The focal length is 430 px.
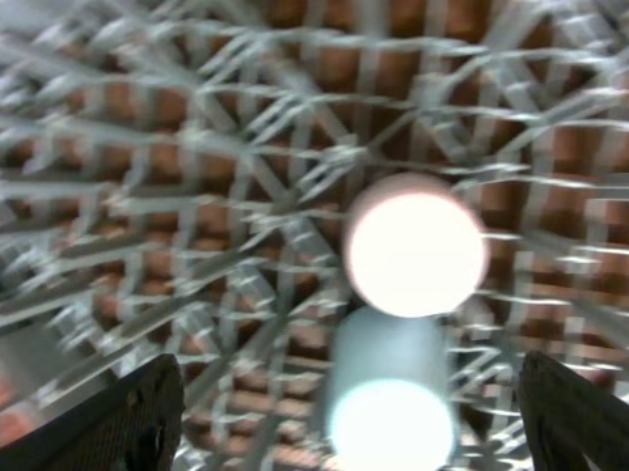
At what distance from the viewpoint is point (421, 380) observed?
0.197 meters

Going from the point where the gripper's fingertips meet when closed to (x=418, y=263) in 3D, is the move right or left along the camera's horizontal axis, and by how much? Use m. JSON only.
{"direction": "right", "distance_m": 0.039}

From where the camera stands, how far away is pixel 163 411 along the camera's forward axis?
87mm

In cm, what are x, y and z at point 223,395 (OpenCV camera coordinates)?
(-6.7, 11.9, 32.0)

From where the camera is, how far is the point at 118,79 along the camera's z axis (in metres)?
0.298

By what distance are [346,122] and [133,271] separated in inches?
7.30

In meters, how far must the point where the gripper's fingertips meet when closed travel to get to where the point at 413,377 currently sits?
0.115

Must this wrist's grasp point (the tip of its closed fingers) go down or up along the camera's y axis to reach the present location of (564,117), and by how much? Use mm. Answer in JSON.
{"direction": "up", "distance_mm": 98}

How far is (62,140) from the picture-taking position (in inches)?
12.40

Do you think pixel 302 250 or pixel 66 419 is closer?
pixel 66 419

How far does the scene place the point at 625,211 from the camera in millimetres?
257

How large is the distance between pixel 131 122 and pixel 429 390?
260mm

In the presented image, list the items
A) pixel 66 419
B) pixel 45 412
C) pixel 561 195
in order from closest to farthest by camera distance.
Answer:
1. pixel 66 419
2. pixel 561 195
3. pixel 45 412

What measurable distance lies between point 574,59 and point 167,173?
0.274 metres

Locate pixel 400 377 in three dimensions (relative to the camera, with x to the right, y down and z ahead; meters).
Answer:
(0.040, 0.067, 0.197)

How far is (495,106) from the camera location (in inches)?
10.09

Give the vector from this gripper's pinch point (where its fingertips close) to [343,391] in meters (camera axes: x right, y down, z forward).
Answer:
(0.009, 0.040, 0.108)

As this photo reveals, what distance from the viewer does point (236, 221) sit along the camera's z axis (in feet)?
0.975

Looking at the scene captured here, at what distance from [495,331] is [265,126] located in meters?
0.205

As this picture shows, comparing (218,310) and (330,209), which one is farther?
(218,310)

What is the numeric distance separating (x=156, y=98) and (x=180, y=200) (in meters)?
0.078

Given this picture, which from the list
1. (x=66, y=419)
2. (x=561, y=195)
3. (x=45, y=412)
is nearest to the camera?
(x=66, y=419)

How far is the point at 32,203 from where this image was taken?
32.5 centimetres

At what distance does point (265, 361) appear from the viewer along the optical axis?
0.312 m

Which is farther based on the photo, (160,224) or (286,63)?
(160,224)

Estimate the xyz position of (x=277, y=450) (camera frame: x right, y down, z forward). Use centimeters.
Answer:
(-2.7, 16.0, 31.6)

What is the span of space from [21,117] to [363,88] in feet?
0.794
